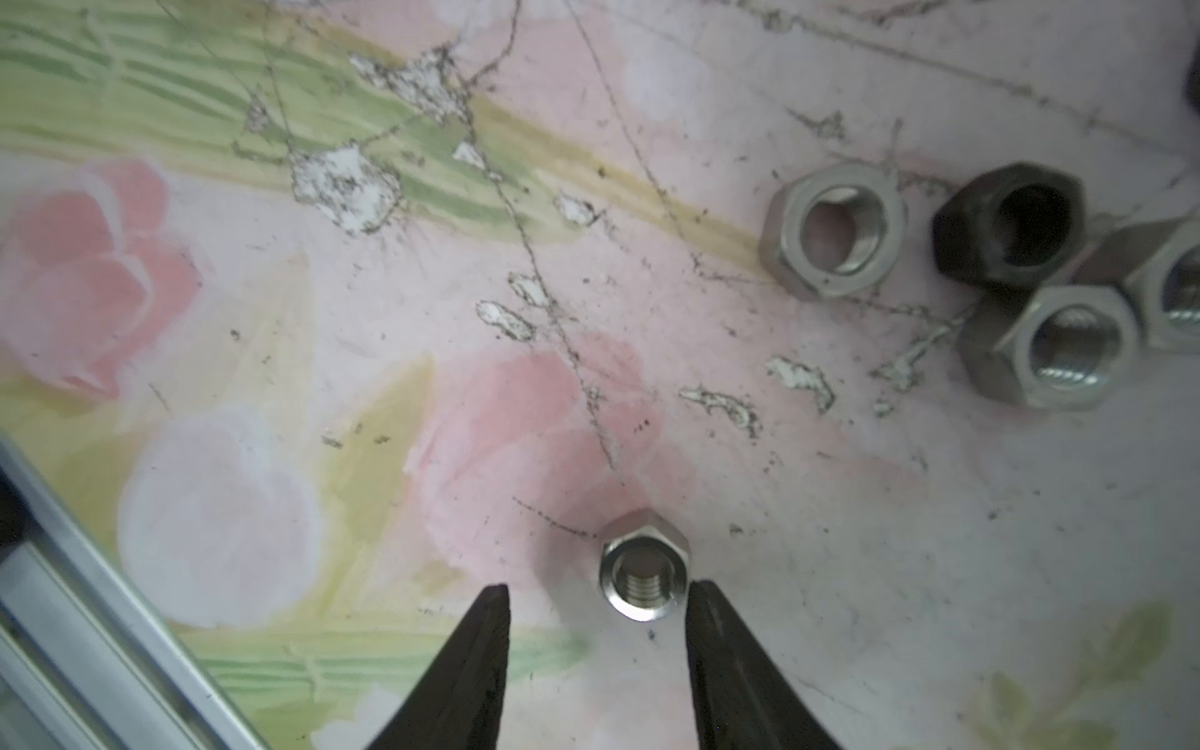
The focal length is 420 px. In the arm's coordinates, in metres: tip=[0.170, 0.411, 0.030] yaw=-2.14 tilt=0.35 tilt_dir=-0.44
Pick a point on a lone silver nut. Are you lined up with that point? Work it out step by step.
Lone silver nut: at (644, 564)
Going straight down, the gripper lands at: (597, 590)
Offset right in the picture: about 0.012 m
Offset up in the picture: about 0.004 m
Picture right, in the arm's axes = (cos(yaw), sin(yaw)) = (cos(-2.14), sin(-2.14)) = (-0.539, -0.842)
Picture up, in the arm's axes = (-sin(yaw), cos(yaw)) = (0.842, -0.539)
Move = offset right * picture right + offset up * picture up = 0.012 * (-0.539, -0.842) + 0.004 * (0.842, -0.539) = (-0.003, -0.012) m
Target = tip + move = (0.170, 0.411) + (-0.003, -0.012) = (0.167, 0.399) m
Length of the move = sqrt((-0.003)^2 + (-0.012)^2) = 0.012 m
Lined up (within 0.02 m)? 0.012 < 0.02, so yes
